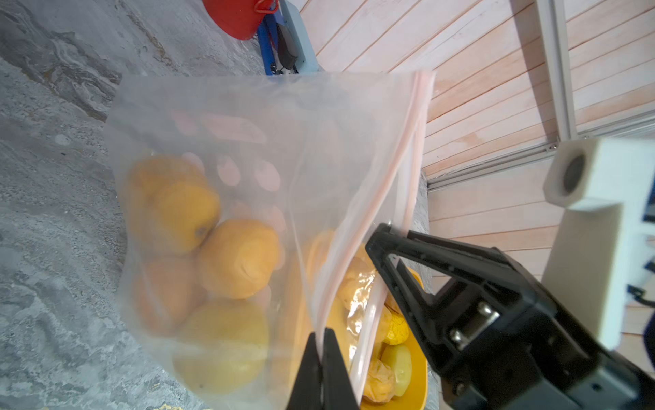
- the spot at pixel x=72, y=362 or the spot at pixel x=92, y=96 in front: The spot at pixel x=72, y=362
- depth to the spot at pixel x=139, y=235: 24.0 centimetres
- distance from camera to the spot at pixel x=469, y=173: 77.4 centimetres
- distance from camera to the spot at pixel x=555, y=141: 64.7 centimetres
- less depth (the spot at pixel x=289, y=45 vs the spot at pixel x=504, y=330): The spot at pixel x=504, y=330
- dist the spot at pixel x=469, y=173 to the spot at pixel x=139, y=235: 88.5 centimetres
